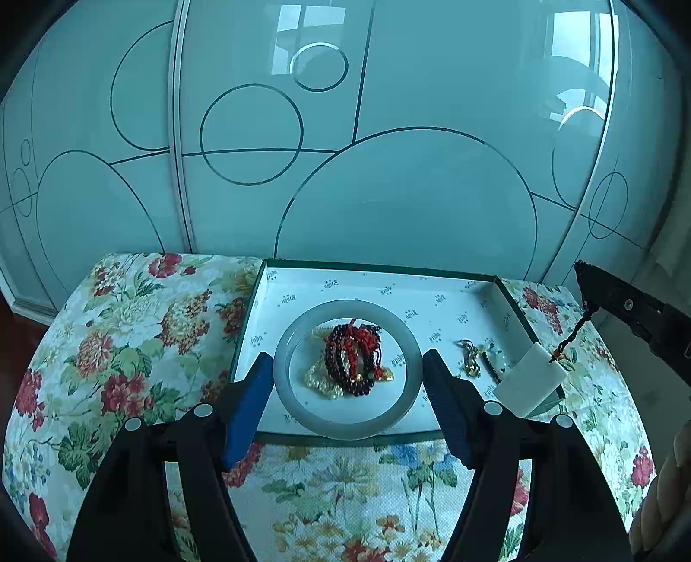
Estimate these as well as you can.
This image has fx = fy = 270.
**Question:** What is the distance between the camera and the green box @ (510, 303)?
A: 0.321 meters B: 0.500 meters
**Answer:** A

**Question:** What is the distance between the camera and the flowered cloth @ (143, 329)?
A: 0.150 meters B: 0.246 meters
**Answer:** B

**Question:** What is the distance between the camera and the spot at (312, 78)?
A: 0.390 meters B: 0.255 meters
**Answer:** B

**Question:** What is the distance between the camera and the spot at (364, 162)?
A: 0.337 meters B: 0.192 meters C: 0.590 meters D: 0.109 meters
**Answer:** A

